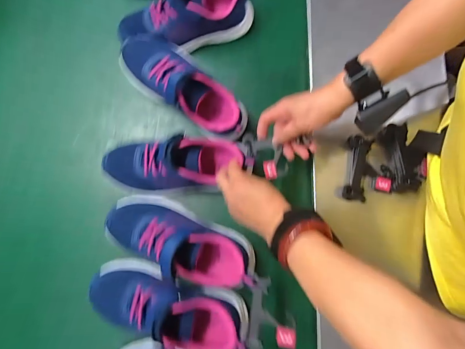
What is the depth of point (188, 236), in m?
0.397
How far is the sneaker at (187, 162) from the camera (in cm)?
45.4
